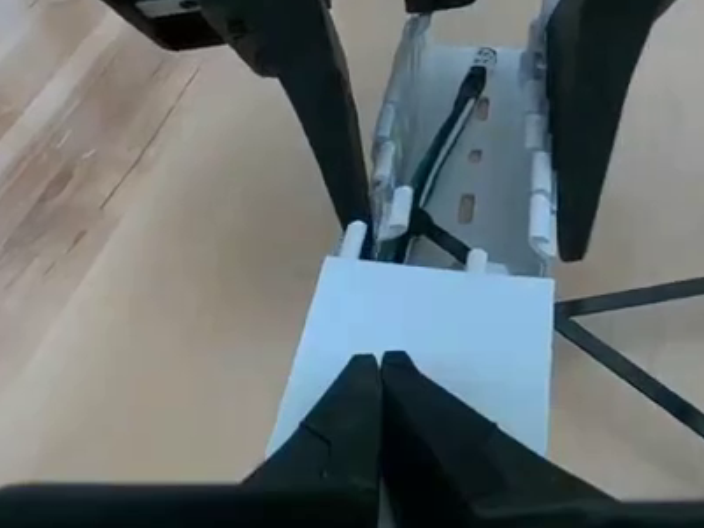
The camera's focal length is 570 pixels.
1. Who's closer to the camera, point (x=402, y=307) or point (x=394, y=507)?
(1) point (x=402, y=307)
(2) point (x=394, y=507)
2
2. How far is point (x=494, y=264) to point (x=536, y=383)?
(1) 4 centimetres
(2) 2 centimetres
1
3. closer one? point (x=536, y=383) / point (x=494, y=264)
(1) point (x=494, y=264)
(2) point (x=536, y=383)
2
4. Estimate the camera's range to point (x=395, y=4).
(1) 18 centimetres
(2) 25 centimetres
2
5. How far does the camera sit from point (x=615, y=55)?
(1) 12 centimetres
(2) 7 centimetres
1
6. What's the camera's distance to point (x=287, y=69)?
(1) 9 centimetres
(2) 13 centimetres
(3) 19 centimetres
2
